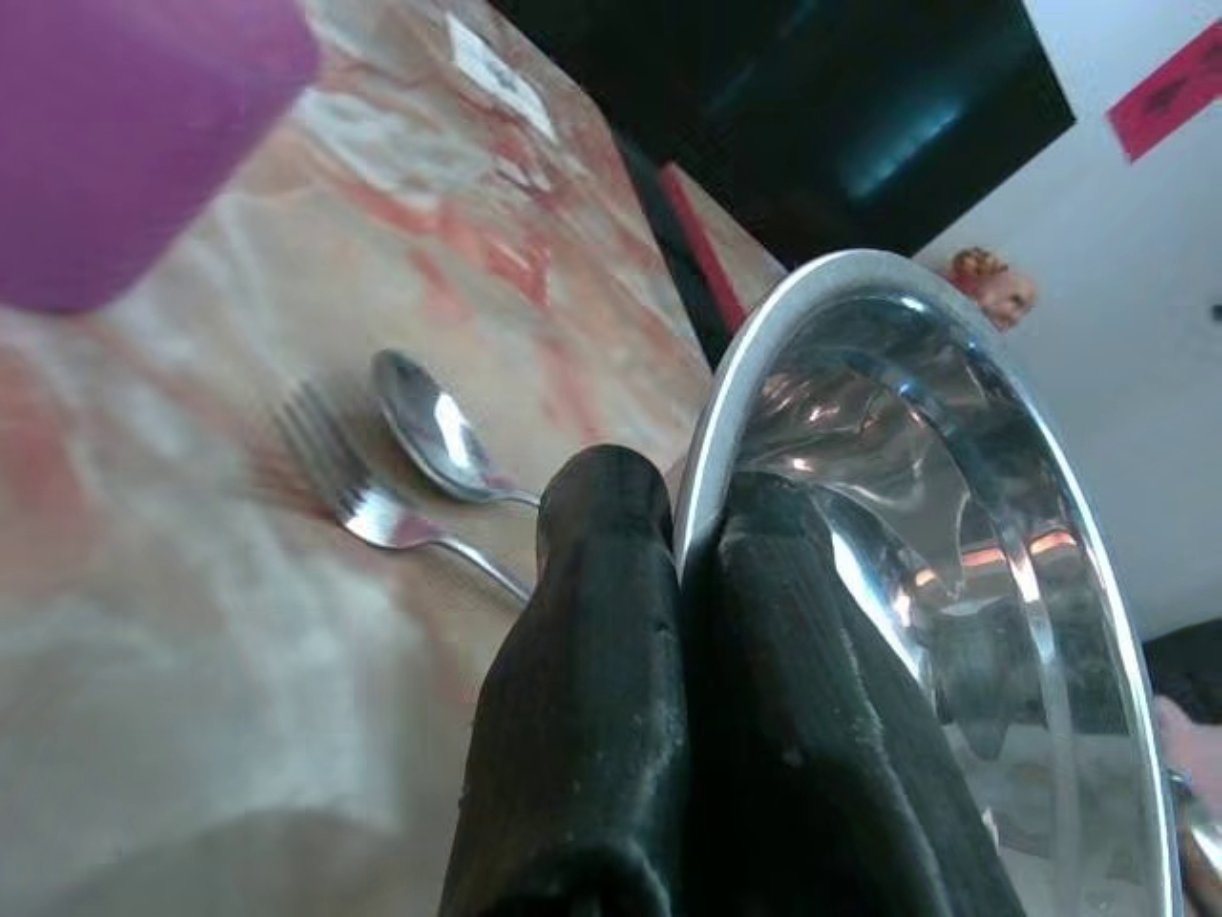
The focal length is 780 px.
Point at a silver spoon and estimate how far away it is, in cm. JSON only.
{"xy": [422, 411], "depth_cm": 22.8}
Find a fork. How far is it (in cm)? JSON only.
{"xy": [379, 514], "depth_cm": 21.5}
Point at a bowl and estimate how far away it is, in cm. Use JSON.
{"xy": [867, 386], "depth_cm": 15.3}
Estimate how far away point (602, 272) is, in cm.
49.1
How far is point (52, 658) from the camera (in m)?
0.14
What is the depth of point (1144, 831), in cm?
15.4
